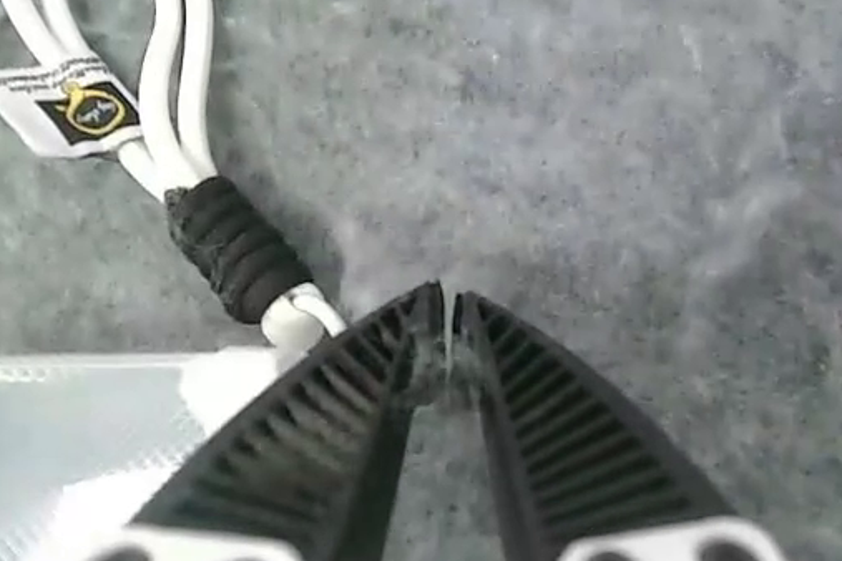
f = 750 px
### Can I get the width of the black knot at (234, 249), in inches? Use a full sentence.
The width of the black knot at (234, 249) is 0.6 in.

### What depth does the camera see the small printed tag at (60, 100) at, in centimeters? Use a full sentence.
The camera sees the small printed tag at (60, 100) at a depth of 16.7 cm.

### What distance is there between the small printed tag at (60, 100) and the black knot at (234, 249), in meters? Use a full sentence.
As the crow flies, the small printed tag at (60, 100) to the black knot at (234, 249) is 0.057 m.

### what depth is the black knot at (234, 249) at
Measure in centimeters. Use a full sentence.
The black knot at (234, 249) sits 15.0 cm from the camera.

